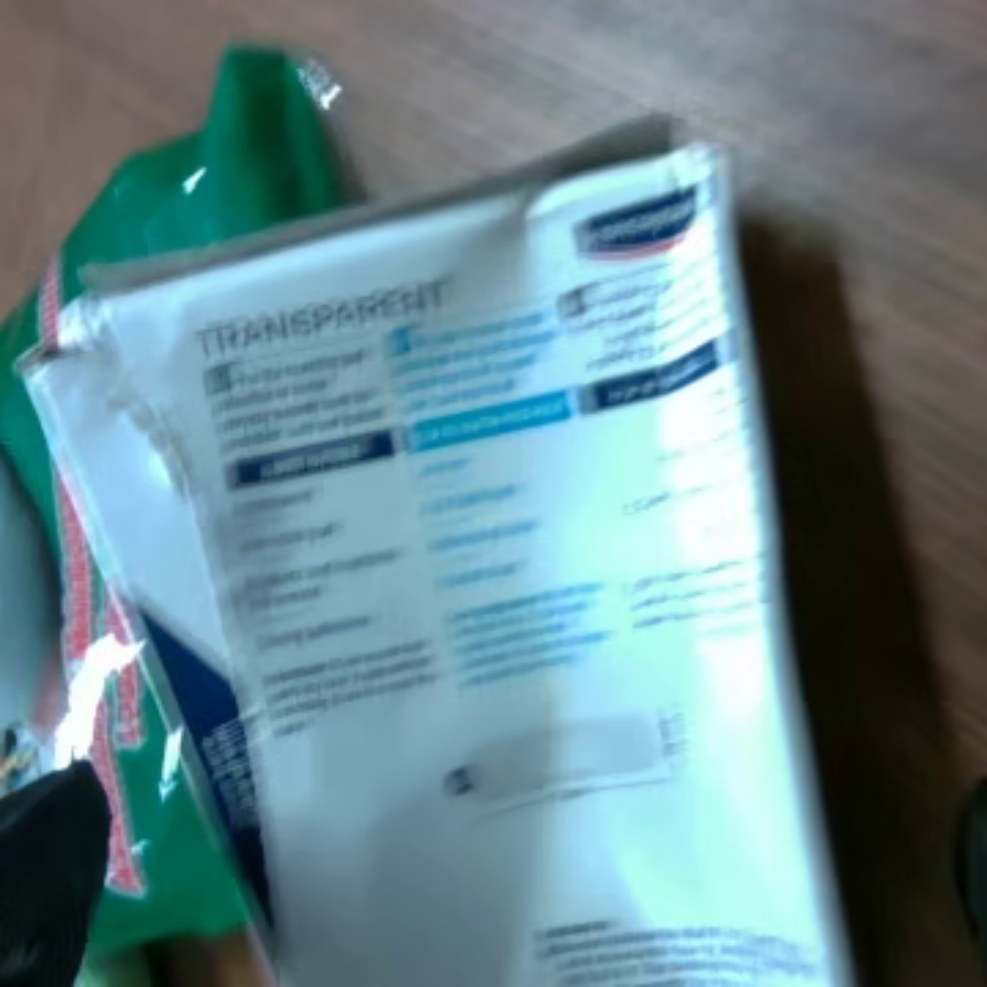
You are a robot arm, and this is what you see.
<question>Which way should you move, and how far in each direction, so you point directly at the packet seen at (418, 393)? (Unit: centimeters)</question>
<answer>1.2 cm left, then 4.1 cm up.</answer>
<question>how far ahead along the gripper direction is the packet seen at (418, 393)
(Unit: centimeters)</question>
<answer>Roughly 1.9 cm.</answer>
